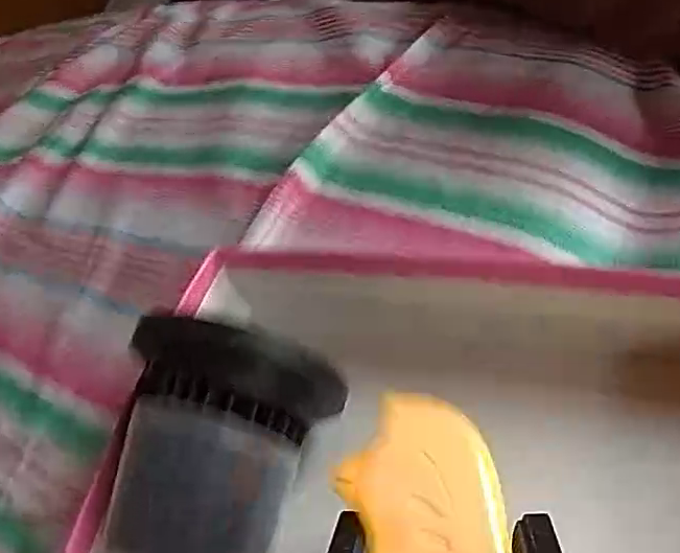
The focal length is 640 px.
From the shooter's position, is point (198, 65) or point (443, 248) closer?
point (443, 248)

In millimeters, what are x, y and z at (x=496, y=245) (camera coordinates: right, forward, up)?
(52, 210, 11)

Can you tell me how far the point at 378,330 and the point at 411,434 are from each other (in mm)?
75

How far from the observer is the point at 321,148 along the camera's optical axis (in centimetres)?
25.8

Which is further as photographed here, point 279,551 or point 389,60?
point 389,60

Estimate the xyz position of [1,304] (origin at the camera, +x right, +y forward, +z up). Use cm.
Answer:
(-16.8, 28.6, -0.9)

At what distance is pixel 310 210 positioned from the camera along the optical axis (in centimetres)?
24.3

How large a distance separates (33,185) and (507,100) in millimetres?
265

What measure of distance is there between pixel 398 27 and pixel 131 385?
0.218 metres

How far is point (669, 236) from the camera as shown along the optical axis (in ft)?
0.631

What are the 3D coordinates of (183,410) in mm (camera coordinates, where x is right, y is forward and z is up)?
(-36, 142, -29)

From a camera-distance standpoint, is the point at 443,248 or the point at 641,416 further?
the point at 443,248

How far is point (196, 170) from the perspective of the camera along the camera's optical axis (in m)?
0.292

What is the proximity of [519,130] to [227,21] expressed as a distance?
24.2 centimetres

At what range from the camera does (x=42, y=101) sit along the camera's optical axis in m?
0.417

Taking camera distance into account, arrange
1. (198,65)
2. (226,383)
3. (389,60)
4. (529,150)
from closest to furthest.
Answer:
(226,383)
(529,150)
(389,60)
(198,65)

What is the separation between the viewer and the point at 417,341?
0.185 meters

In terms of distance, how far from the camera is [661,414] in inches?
5.91

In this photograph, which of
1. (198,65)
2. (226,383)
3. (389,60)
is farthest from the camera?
(198,65)

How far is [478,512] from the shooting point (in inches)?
3.99

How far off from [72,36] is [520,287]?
1.660 feet

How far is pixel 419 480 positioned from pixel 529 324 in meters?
0.075

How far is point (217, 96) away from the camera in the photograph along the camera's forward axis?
0.333m
